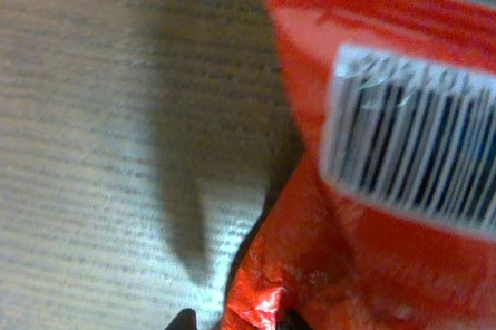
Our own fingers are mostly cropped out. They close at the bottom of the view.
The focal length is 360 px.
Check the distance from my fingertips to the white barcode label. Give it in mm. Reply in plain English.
Around 69 mm to the white barcode label.
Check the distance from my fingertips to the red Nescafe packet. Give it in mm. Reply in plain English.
Around 53 mm to the red Nescafe packet.
